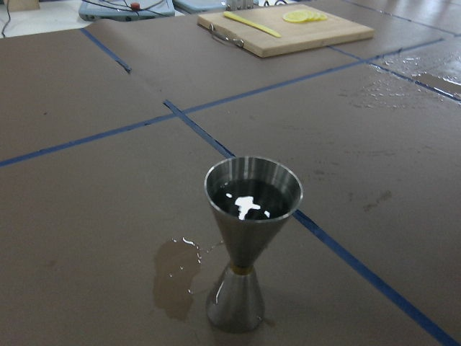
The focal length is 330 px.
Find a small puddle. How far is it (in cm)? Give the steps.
Pixel: (173, 277)
Edges: (155, 273), (191, 281)
Apparent size = sqrt((191 - 155)^2 + (281 - 273)^2) = 37 px
Physical size: about 2.9 cm
Distance from the camera = focal length * physical size / apparent size = 330 * 2.9 / 37 = 25.9 cm
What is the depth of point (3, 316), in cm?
22.5
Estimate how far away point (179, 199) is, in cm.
31.9
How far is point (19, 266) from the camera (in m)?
0.25
